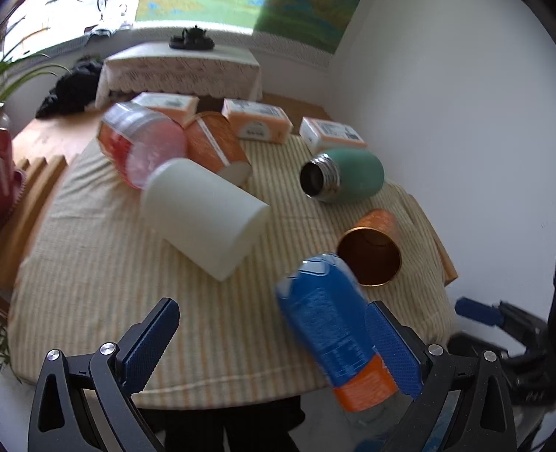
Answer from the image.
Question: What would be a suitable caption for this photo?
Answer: A robot gripper hovers over a wooden table scattered with colorful cups lying on their sides.

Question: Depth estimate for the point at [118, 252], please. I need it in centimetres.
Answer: 17.3 cm

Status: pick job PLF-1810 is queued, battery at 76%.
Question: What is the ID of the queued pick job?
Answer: The queued pick job is PLF-1810.

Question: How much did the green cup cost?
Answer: Can't tell from the photo.

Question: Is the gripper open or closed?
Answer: The gripper is open.

